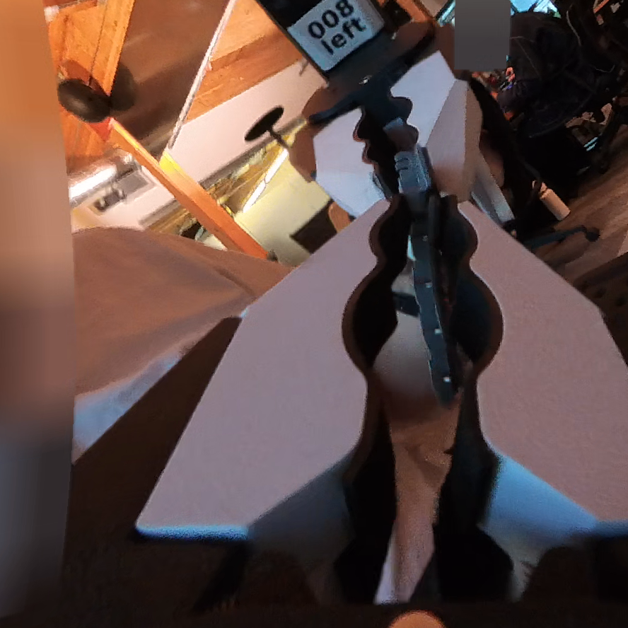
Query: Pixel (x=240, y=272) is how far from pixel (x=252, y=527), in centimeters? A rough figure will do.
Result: My estimate is 40 cm.
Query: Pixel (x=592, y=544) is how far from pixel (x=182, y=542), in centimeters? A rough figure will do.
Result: My estimate is 5 cm.
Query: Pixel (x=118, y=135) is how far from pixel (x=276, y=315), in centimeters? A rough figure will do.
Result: My estimate is 531 cm.
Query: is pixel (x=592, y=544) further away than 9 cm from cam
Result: No.
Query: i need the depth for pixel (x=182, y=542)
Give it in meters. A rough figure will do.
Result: Around 0.07 m.
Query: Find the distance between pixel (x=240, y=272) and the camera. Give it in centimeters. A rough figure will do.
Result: Estimated at 46 cm.
